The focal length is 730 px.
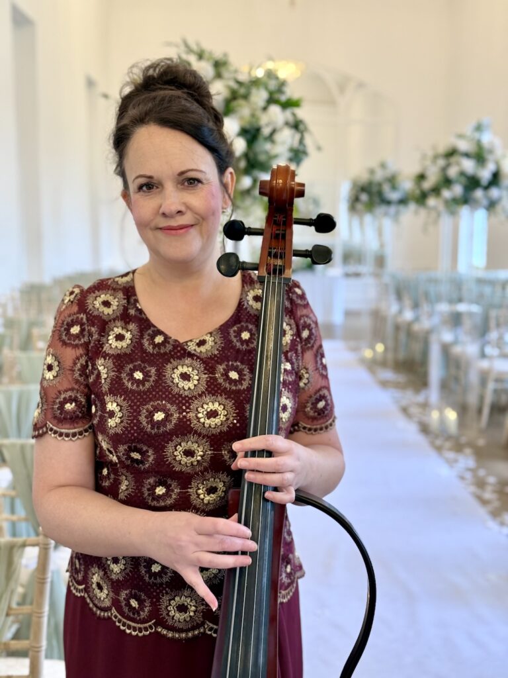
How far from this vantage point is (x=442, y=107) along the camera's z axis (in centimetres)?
1409

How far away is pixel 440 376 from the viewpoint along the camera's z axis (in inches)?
247

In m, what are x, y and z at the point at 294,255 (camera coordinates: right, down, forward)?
(0.06, -0.12, 1.09)

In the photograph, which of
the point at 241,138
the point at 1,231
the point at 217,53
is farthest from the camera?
the point at 217,53

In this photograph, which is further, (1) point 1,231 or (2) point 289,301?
(1) point 1,231

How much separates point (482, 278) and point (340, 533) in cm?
647

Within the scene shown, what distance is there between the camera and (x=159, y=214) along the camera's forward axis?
1053 millimetres

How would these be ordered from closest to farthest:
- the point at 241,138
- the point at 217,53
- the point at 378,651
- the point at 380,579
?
the point at 378,651 < the point at 380,579 < the point at 241,138 < the point at 217,53

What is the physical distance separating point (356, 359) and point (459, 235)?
19.2 feet

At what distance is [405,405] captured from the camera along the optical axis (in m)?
6.11

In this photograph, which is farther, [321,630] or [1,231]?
[1,231]

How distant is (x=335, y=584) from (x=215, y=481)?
79.9 inches

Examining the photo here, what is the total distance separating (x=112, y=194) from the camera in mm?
13219

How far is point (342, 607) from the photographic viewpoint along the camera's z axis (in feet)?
9.02

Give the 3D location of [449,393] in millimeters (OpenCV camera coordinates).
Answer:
(1770, 494, 6578)

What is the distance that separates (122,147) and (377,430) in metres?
4.39

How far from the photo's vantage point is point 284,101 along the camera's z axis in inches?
150

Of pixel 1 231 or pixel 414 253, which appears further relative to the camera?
pixel 414 253

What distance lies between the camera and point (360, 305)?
47.4 feet

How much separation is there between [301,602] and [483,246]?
1024 cm

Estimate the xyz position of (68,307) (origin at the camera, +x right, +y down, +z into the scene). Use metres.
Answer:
(-0.29, -0.05, 1.14)

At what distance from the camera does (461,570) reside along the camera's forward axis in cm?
304

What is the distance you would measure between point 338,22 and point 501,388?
399 inches
